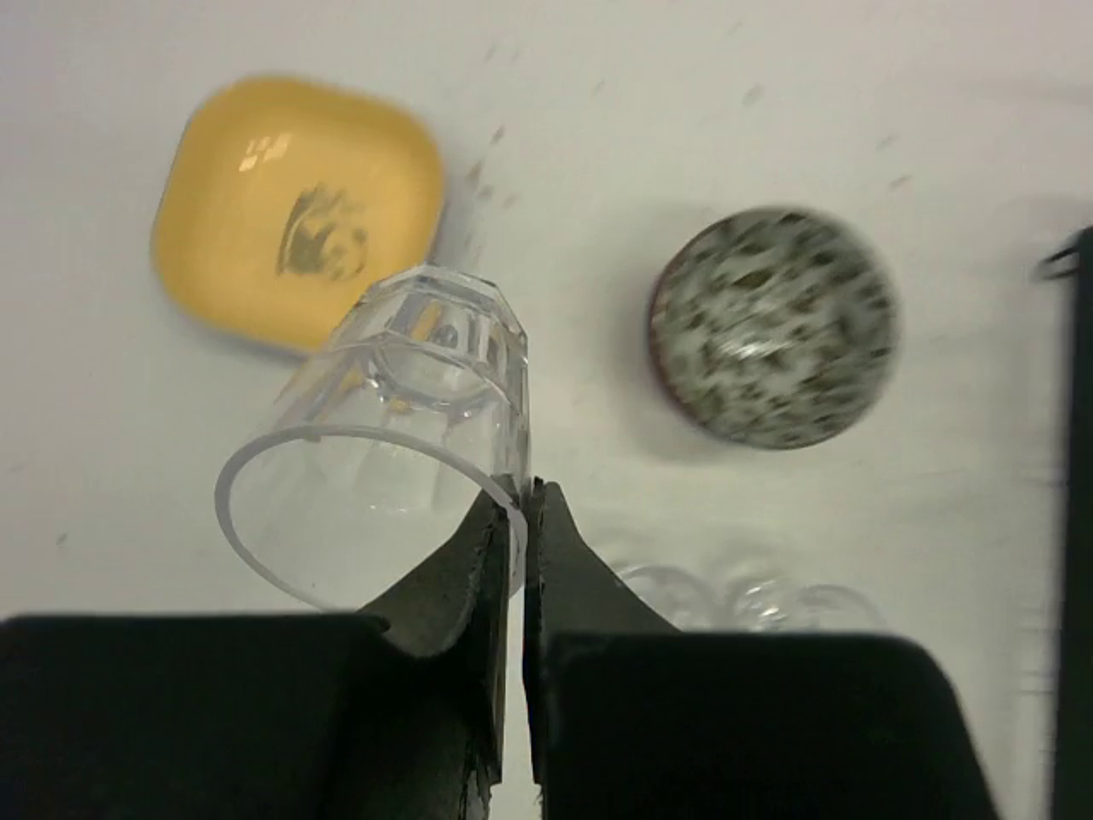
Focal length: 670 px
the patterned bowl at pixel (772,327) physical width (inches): 5
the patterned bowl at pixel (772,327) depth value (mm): 366
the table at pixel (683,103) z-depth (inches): 16
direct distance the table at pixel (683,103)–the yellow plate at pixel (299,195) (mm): 241
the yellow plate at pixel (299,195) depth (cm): 38
